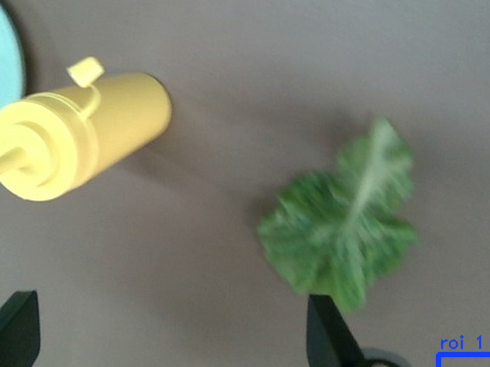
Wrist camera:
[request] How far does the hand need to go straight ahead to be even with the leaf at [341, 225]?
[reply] 20.5 cm.
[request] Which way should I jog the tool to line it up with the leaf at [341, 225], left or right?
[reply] Right.
